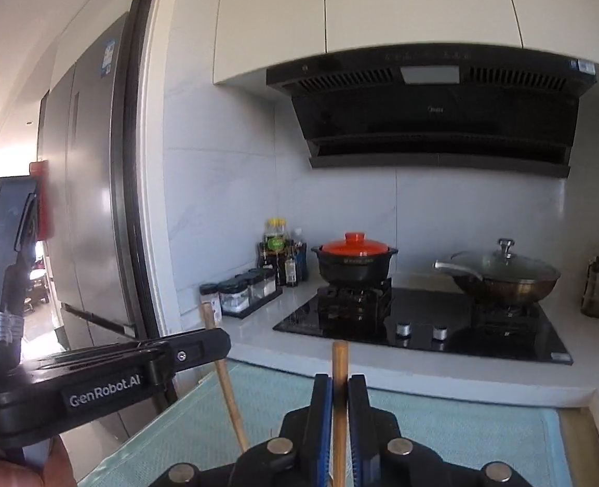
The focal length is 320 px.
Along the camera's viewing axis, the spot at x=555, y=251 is 0.83 m out.
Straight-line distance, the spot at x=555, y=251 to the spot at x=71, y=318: 2.00 m.
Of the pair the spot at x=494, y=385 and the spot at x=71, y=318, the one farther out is the spot at x=71, y=318.
